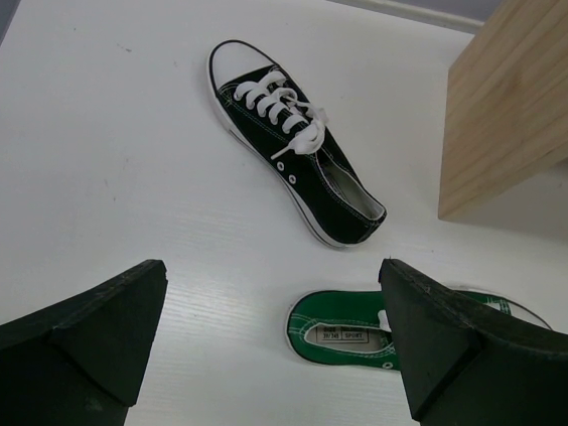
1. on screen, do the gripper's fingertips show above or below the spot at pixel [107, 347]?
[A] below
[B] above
[B] above
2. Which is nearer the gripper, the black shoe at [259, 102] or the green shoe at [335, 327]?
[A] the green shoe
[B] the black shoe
[A] the green shoe
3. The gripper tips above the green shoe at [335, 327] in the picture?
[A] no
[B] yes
[B] yes
